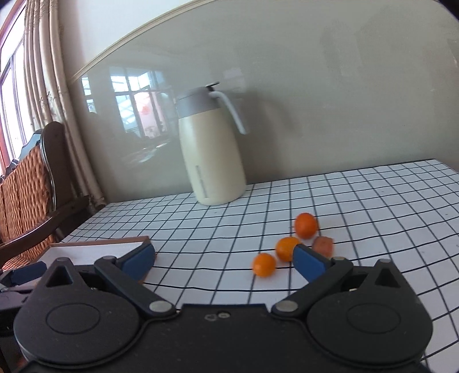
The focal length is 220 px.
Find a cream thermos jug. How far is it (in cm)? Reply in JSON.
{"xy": [208, 141], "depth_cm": 45.4}
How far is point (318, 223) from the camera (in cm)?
33.6
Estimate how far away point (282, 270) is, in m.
0.27
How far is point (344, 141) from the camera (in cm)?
49.0
